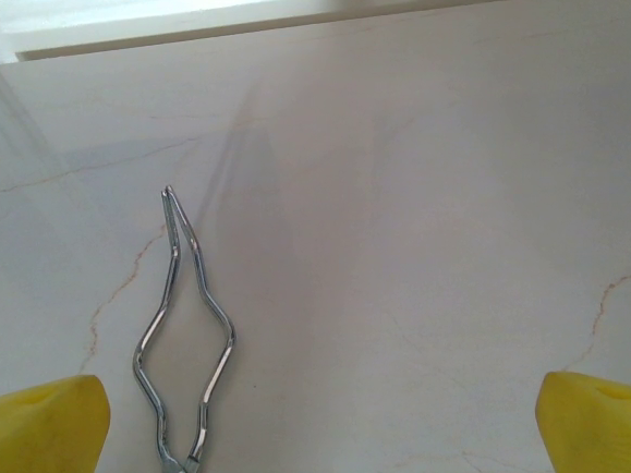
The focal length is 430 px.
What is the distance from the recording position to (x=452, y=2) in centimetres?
39.7

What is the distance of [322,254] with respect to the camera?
207mm

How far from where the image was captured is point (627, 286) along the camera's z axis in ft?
0.584

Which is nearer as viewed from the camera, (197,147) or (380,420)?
(380,420)

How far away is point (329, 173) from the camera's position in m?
0.244

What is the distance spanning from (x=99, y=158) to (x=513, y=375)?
26.7cm

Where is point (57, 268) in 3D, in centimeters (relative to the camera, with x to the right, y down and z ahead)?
(-13.2, 1.6, 21.7)

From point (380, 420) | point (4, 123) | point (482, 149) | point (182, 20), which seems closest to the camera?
point (380, 420)

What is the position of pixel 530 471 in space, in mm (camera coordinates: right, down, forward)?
(70, 76, 138)

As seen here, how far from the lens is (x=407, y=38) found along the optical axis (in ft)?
1.141

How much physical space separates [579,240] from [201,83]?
0.278m

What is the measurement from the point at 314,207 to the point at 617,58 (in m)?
0.249

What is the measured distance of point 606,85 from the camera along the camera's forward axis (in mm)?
278

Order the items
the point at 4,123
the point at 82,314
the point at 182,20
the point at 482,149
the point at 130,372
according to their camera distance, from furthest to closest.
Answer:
1. the point at 182,20
2. the point at 4,123
3. the point at 482,149
4. the point at 82,314
5. the point at 130,372

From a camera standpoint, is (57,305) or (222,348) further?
(57,305)

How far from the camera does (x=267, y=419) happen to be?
157 millimetres

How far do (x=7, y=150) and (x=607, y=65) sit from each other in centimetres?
42.2

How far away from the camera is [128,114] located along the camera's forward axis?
1.022ft

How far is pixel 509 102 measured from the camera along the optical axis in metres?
0.275

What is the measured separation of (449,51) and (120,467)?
332mm

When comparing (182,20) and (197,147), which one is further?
(182,20)

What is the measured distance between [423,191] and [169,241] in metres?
0.136

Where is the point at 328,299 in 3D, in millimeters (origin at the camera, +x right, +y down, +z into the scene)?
(6, 28, 189)
